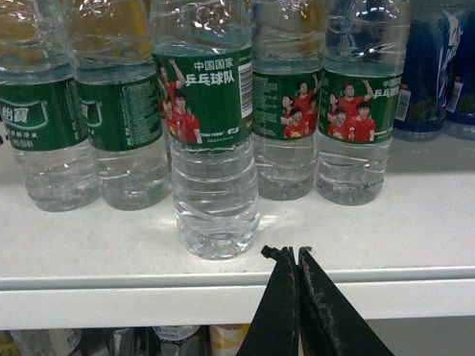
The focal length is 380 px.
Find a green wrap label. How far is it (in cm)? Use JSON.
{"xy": [42, 119], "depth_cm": 29.3}
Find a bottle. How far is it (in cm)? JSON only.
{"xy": [368, 21], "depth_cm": 27.1}
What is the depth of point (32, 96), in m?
0.283
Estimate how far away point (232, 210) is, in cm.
26.9
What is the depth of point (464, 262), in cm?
28.0
